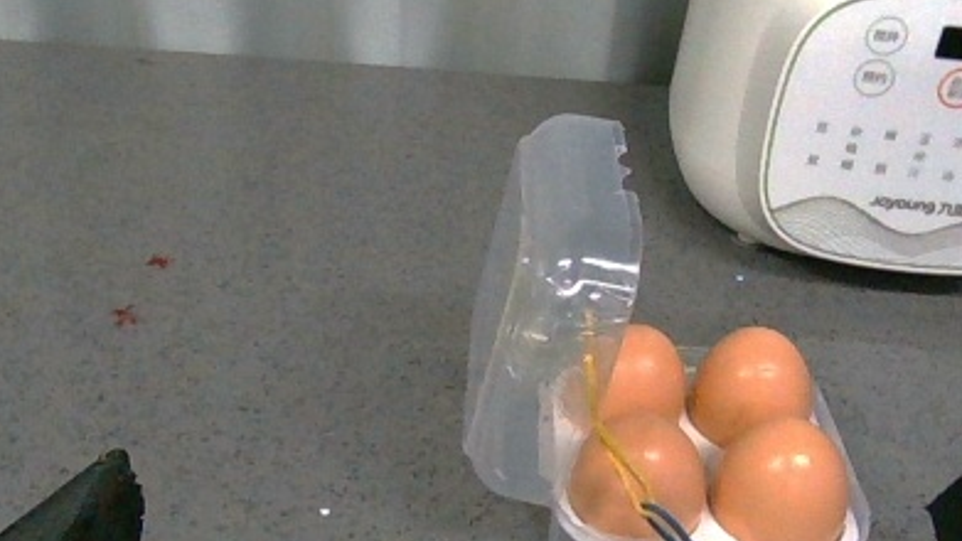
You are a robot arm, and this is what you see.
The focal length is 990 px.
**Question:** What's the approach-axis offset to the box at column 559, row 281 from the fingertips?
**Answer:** 0.139 meters

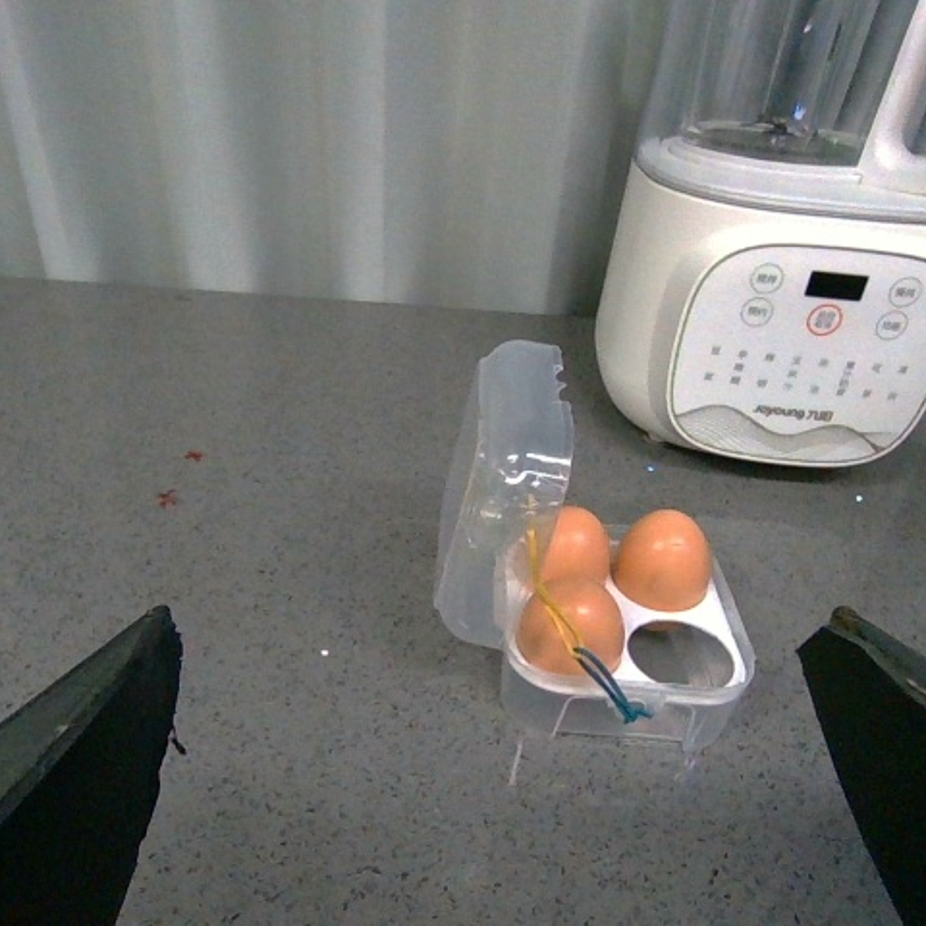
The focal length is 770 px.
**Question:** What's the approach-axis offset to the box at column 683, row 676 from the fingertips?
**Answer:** 0.155 meters

